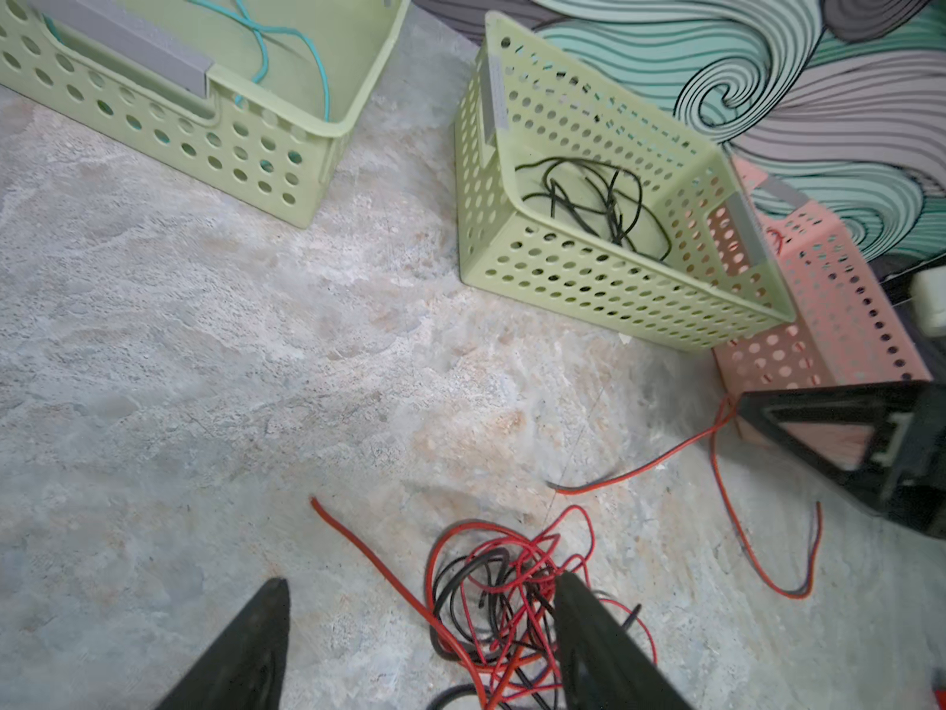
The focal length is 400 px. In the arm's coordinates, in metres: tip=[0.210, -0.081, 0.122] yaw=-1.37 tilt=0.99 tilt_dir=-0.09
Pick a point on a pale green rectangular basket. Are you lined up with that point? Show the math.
Pale green rectangular basket: pixel (541, 107)
Where the gripper would land if it went straight down: (323, 581)
Error right in the picture ≈ 0.163 m
Error up in the picture ≈ 0.381 m
Picture right, in the arm's axes = (cos(yaw), sin(yaw)) = (cos(-1.37), sin(-1.37)) = (0.199, -0.980)
Picture up, in the arm's axes = (-sin(yaw), cos(yaw)) = (0.980, 0.199)
Move = error right · picture right + error up · picture up = 0.163 · (0.199, -0.980) + 0.381 · (0.980, 0.199) = (0.406, -0.084) m
New position = tip + move = (0.210, -0.081) + (0.406, -0.084) = (0.616, -0.165) m
Distance to move = √(0.406² + (-0.084)²) = 0.415 m
Lined up (within 0.02 m)? 0.415 ≥ 0.02, so no
